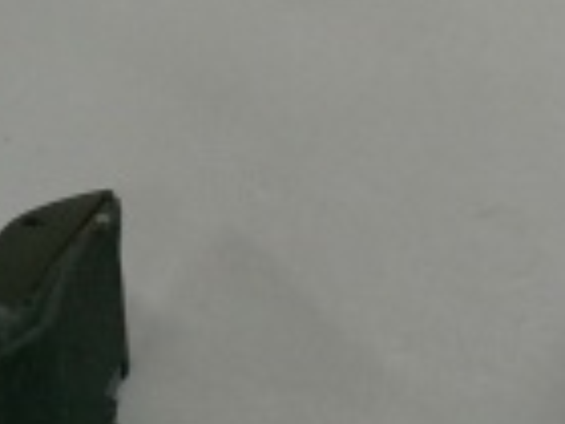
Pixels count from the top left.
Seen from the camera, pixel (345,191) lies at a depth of 4.6 in.
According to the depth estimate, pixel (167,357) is 4.1 in from the camera.
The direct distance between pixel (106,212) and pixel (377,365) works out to 1.5 in.
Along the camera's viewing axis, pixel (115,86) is 5.1 in out.
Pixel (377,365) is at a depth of 4.2 in.
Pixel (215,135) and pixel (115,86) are 0.7 in apart.
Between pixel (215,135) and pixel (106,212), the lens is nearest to pixel (106,212).
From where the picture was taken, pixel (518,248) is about 4.4 in away.
